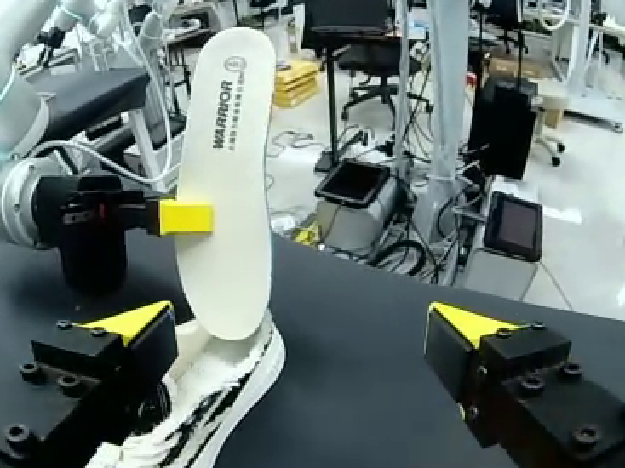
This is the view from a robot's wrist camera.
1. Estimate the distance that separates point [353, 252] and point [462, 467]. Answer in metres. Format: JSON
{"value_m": 1.08}
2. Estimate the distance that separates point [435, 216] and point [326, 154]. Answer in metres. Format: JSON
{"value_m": 1.02}
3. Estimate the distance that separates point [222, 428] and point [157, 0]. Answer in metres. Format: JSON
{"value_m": 1.79}
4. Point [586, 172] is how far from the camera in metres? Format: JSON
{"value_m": 1.80}
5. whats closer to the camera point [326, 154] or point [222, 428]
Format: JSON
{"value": "point [222, 428]"}
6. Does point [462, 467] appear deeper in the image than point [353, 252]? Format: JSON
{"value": false}
